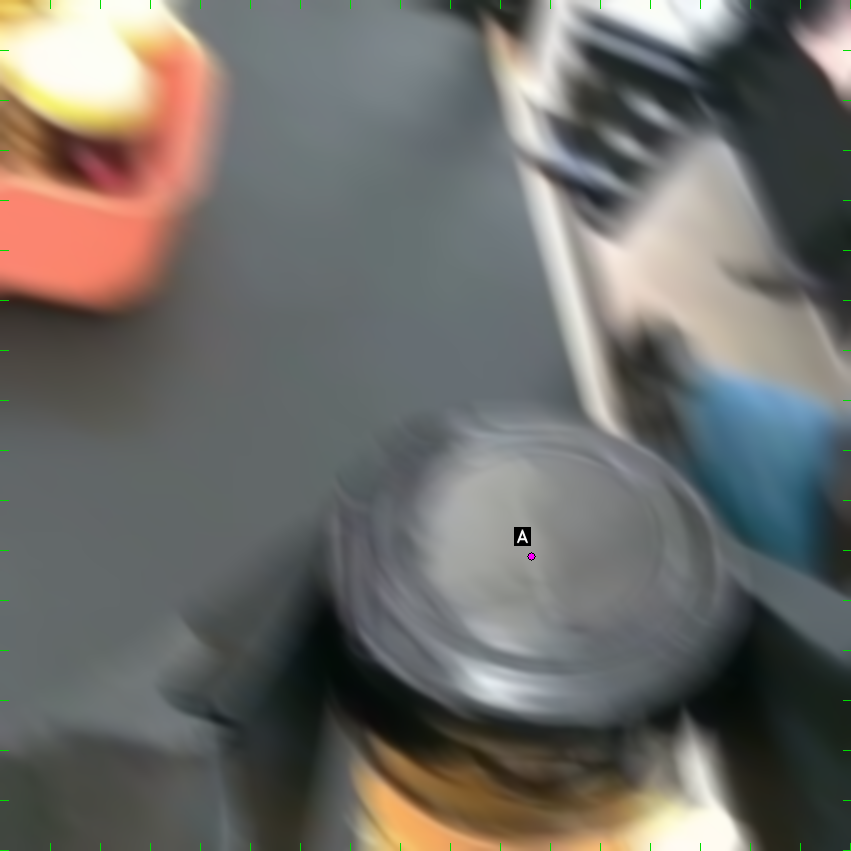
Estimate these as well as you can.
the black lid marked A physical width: 41 millimetres
